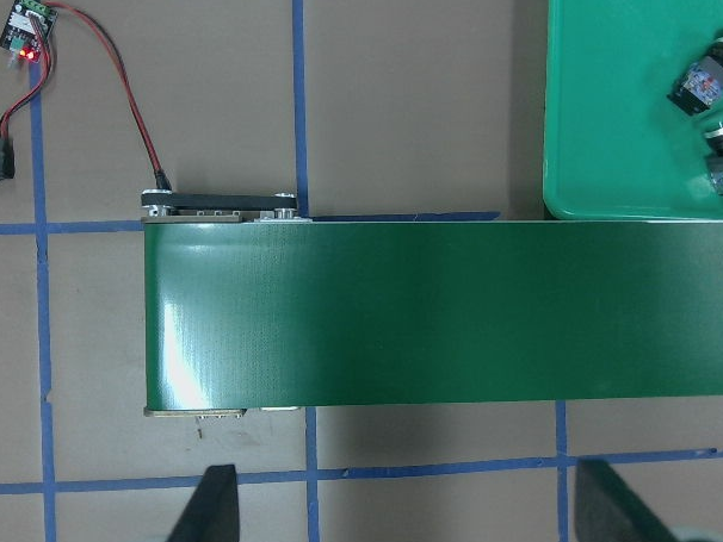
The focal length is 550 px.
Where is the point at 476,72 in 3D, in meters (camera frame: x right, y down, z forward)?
(0.110, -0.190, 0.529)

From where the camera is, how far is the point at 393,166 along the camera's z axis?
525 millimetres

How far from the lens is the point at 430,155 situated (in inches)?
20.74

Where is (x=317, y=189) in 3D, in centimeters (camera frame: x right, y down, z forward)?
(-4.1, -7.6, 52.1)

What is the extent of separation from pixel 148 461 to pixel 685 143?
23.50 inches

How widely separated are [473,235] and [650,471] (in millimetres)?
308

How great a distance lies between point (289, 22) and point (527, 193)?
277 mm

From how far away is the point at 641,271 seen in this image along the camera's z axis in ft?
1.51

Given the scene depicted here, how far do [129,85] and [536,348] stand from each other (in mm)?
432

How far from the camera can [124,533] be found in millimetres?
511

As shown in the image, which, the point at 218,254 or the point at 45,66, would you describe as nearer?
the point at 218,254

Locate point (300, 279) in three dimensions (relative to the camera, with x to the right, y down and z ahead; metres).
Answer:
(-0.050, 0.007, 0.446)

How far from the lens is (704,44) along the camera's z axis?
543 mm

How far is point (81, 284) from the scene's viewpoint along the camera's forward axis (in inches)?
20.03

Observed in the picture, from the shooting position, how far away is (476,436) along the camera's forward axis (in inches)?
20.83

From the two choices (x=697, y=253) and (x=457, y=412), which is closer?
(x=697, y=253)

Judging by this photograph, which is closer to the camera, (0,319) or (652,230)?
(652,230)

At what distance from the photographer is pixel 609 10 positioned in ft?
1.76

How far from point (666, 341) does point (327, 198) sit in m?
0.32

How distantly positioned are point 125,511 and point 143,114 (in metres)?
0.37

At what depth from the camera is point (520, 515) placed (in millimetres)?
532
